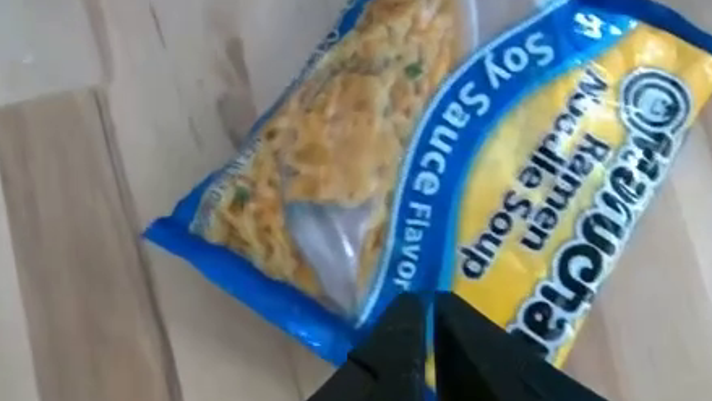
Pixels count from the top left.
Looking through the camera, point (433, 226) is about 14.0 cm away.
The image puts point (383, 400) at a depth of 6.1 cm.
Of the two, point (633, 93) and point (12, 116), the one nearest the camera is point (633, 93).
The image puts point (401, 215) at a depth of 14.0 cm.
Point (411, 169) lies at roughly 14.1 cm from the camera.
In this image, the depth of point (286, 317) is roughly 14.3 cm.
